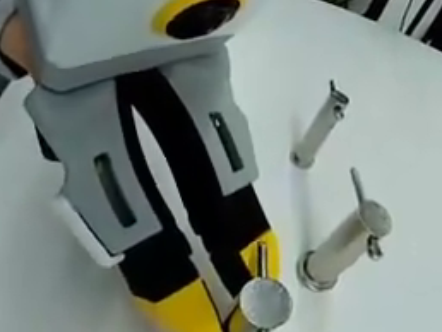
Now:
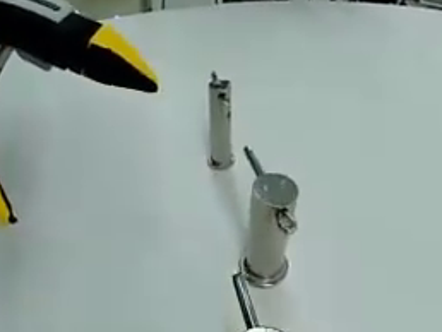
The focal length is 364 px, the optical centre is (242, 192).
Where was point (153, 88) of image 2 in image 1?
moved
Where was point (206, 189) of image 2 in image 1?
[284, 180]
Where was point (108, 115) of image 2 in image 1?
hidden
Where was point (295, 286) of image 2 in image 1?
[336, 300]
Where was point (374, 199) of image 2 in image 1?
[415, 246]
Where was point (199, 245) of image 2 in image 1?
hidden
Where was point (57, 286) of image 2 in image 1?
hidden
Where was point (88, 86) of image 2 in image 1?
hidden
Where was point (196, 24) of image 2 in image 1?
[299, 13]
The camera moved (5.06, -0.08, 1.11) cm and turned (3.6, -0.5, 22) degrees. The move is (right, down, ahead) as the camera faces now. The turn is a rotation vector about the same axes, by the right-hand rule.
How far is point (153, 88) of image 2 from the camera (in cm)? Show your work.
Match in image 1: it moved, so can't triangulate
Estimated depth ≈ 18.7 cm
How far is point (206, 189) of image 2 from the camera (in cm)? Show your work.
Match in image 1: (284, 180)
Lens distortion: small
Without the rotation = (284, 180) rotated by (-3.6, 0.5, -22) degrees = (284, 187)
Disparity in x = 284 - 206 = 78 px
Pixels from centre = 284 - 242 = 42 px
Depth = (focal length * move right - pixels from centre * move ahead) / disparity = (364 * 5.06 - 42 * 1.11) / 78 = (1841.84 - 46.62) / 78 = 1795.22 / 78 = 23.0 cm
